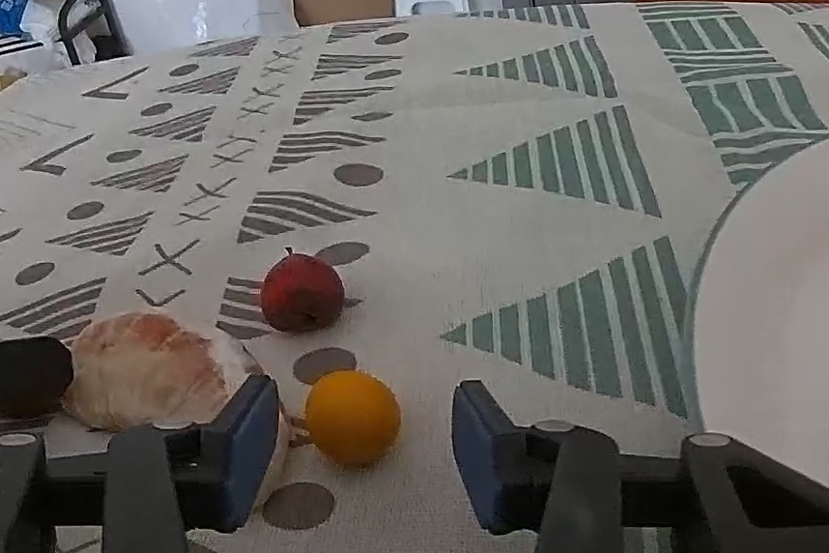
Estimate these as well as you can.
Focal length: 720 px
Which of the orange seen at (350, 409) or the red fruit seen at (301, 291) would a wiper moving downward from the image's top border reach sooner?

the red fruit

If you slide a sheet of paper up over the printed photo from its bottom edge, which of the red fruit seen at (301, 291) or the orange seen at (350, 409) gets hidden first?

the orange

